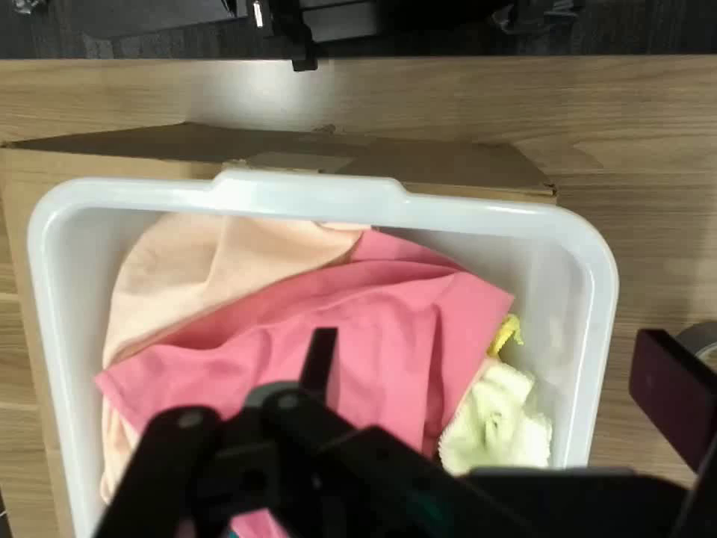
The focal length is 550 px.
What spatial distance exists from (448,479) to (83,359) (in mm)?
266

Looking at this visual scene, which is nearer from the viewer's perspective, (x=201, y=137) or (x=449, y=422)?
(x=449, y=422)

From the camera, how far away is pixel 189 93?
58.7 centimetres

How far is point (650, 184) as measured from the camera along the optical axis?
0.534m

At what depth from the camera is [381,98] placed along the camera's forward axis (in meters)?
0.554

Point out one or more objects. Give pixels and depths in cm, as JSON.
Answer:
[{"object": "white container", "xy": [322, 193], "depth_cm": 23.0}, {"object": "towel", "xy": [497, 426], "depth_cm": 30.5}, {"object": "peach cloth", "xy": [203, 276], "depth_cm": 29.3}]

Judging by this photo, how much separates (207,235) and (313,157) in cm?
10.3

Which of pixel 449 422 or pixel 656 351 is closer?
pixel 656 351

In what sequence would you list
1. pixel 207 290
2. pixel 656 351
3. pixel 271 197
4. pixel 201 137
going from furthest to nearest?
pixel 201 137
pixel 207 290
pixel 271 197
pixel 656 351

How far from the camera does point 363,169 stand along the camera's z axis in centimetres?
32.0

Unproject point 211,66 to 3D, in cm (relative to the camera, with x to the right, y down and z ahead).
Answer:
(-15.1, -21.0, 57.6)

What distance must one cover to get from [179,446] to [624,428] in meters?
0.660

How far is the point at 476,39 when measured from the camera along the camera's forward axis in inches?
43.05

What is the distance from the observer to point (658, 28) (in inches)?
42.11

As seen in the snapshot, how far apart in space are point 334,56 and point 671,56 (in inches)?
12.65

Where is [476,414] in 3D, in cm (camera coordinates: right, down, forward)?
(6.8, 8.4, 31.5)

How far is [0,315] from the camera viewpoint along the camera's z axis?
0.722 m

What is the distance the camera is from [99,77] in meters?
0.599
